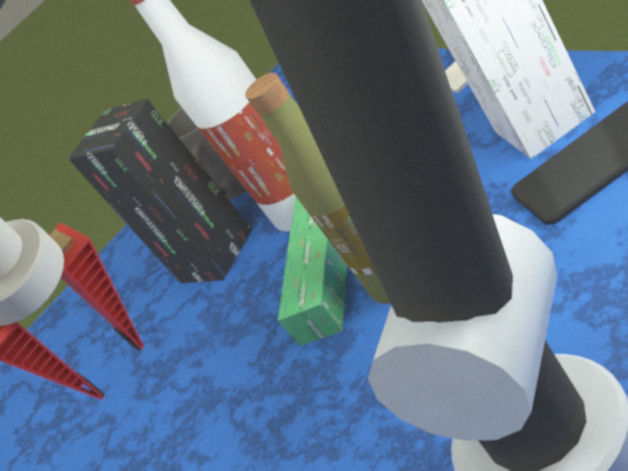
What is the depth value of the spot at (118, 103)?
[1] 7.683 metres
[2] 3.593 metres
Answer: 2
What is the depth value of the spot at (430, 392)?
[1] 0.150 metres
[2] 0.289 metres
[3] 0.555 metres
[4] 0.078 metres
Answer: 3
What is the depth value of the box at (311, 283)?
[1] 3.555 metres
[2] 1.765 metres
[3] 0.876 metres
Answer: 3
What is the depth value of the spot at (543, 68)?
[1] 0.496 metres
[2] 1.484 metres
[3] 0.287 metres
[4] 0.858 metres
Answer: 4
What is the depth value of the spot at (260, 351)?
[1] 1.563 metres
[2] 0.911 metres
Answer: 2
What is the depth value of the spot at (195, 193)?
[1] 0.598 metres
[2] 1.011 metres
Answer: 2
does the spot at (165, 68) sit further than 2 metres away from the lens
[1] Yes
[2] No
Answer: 1
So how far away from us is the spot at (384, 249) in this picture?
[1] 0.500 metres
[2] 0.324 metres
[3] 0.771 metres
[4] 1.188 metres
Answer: 1
